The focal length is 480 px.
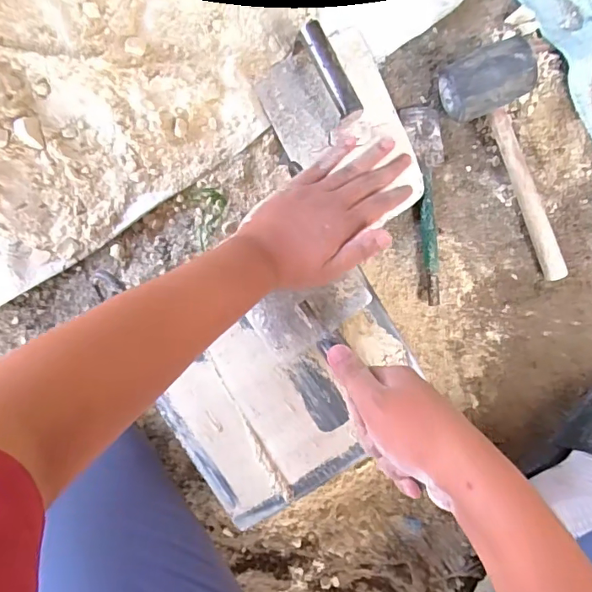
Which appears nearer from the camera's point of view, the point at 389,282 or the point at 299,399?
the point at 299,399

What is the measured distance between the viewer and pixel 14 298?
0.555m

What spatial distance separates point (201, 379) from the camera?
0.473 metres

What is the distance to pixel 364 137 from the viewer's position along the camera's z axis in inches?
22.58

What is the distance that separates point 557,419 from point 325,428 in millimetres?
349

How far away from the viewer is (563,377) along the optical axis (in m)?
0.630

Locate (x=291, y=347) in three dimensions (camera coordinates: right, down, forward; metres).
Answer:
(-0.004, 0.049, 0.457)

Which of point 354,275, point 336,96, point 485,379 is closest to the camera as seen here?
point 354,275

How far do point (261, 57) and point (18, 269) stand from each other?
1.228 ft

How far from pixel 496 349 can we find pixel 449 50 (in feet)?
1.259

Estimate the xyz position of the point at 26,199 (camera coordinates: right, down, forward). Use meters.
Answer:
(-0.310, -0.111, 0.548)

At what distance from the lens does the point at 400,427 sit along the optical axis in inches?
12.41

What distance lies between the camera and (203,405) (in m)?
0.476

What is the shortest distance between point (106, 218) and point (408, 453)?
43.1 centimetres

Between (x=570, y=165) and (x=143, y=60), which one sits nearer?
(x=143, y=60)

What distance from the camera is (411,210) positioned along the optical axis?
0.597m

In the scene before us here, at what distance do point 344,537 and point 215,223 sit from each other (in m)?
0.427

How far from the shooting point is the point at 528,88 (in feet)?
1.760

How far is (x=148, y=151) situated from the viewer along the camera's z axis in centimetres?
55.8

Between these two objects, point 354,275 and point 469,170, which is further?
point 469,170

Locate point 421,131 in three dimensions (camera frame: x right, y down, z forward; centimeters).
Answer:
(15.3, -20.1, 58.1)

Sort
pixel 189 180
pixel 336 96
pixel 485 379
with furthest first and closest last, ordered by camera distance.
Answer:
pixel 485 379, pixel 189 180, pixel 336 96

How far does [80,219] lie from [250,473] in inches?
13.67
